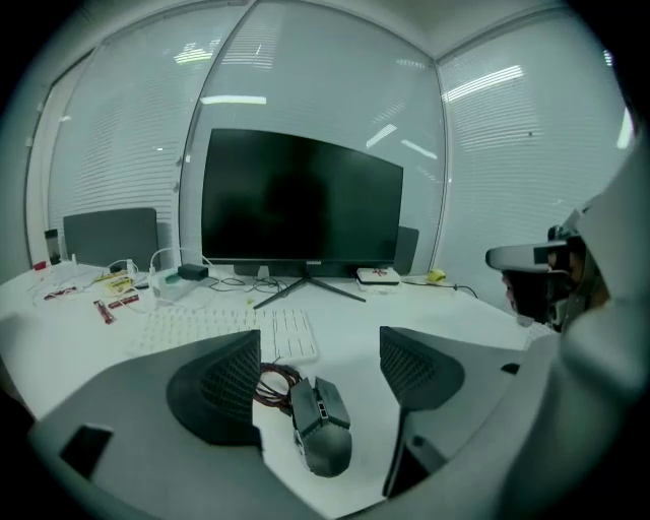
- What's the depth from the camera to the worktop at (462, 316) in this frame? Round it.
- 16 inches.
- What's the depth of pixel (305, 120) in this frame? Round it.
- 18 inches.
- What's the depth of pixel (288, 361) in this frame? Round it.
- 8 inches.
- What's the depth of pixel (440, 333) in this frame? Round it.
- 13 inches.
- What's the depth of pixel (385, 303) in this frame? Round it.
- 19 inches.
